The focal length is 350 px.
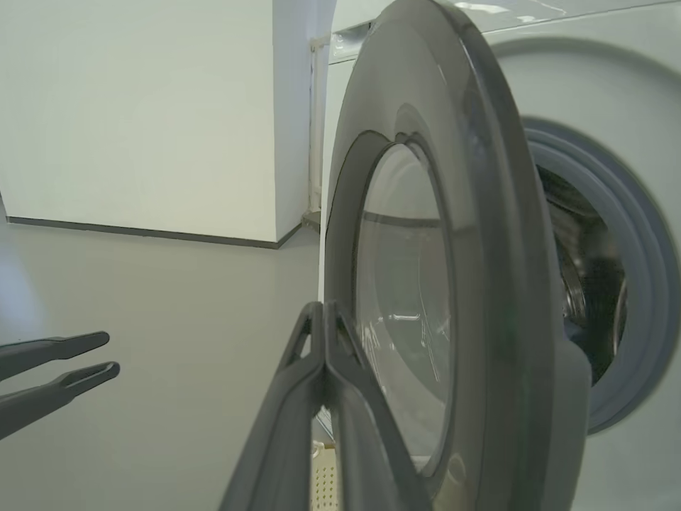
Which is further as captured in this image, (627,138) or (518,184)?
(627,138)

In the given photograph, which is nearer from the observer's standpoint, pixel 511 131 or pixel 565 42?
pixel 511 131

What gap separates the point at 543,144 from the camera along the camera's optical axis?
0.922ft

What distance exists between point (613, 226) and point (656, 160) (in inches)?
1.94

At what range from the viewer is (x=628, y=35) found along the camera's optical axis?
21.6cm

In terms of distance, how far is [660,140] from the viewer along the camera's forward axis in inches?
8.84

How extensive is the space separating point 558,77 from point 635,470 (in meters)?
0.30

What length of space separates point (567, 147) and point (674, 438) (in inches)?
8.61

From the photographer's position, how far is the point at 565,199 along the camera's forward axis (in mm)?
282

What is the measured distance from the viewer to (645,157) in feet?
0.76

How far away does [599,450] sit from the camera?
293 mm

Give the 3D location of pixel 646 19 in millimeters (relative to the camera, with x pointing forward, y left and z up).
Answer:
(205, -179, 138)

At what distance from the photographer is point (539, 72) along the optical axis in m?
0.27

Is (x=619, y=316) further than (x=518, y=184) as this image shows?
Yes

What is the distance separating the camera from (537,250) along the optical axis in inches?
4.30

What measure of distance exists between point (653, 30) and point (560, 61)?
5.7 cm

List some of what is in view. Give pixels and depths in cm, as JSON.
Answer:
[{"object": "grey gasket", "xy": [653, 283], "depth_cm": 24.6}]

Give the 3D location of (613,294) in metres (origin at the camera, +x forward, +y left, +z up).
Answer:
(0.269, -0.201, -0.029)
